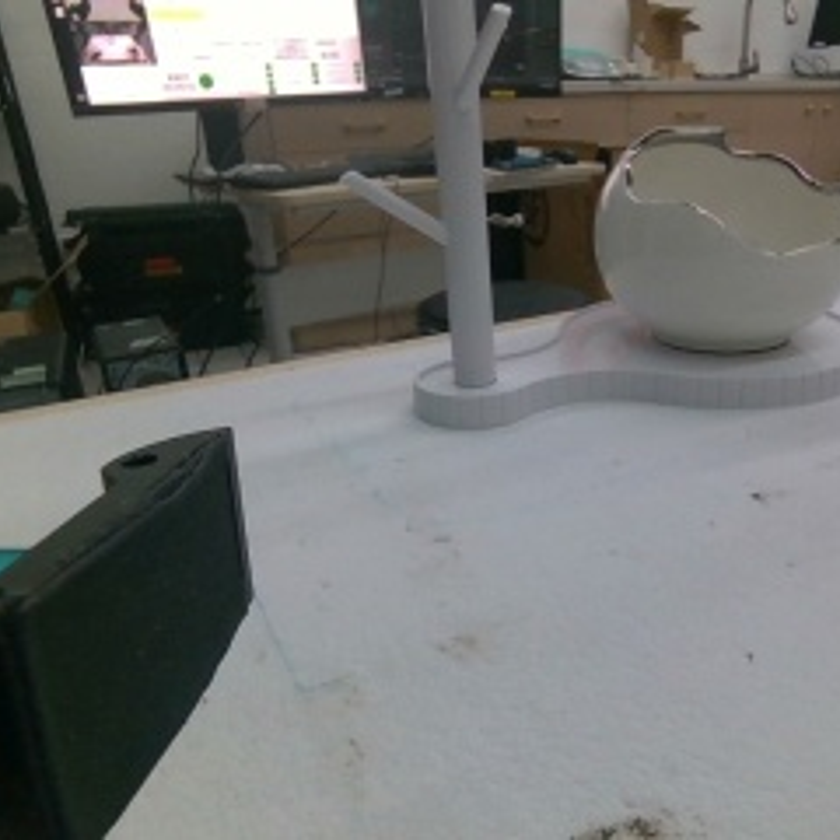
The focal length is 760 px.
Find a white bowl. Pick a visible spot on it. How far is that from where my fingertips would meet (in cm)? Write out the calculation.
Where the fingertips would meet: at (597, 470), depth ≈ 11.4 cm
White bowl: at (726, 236), depth ≈ 33.9 cm
Ahead = object depth − fingertip depth = 33.9 − 11.4 = 22.5 cm
Right of the fingertips ≈ 7.7 cm
Down from the fingertips ≈ -9.0 cm
Straight-line distance = √(ahead² + right² + down²) = √(22.5² + 7.7² + (-9.0)²) = 25.4 cm
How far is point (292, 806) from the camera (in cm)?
16.1
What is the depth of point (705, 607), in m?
0.219
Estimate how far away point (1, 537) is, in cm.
26.7
